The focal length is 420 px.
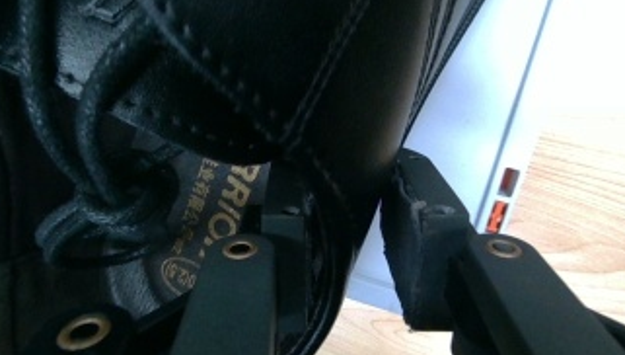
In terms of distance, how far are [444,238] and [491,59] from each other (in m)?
0.087

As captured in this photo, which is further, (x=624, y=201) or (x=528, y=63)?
(x=624, y=201)

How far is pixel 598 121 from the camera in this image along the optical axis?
285mm

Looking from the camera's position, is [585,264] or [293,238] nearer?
[293,238]

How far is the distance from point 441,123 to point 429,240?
0.272 feet

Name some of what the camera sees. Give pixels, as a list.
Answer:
- insole [203, 219]

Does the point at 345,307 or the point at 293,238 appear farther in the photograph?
the point at 345,307

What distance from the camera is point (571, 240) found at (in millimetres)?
313

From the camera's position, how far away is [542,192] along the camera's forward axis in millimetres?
309

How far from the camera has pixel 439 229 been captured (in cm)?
7.8

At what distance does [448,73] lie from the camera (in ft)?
0.478

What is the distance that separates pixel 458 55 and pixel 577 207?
22.4 cm

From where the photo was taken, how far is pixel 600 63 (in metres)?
0.274

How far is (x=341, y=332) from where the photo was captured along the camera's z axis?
0.389 m

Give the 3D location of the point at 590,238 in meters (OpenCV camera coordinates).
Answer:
(0.203, 0.044, 0.308)

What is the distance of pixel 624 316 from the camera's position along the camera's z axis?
31.8cm

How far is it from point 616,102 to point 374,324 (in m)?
0.253

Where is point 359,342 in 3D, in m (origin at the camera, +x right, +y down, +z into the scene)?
(0.042, 0.148, 0.387)
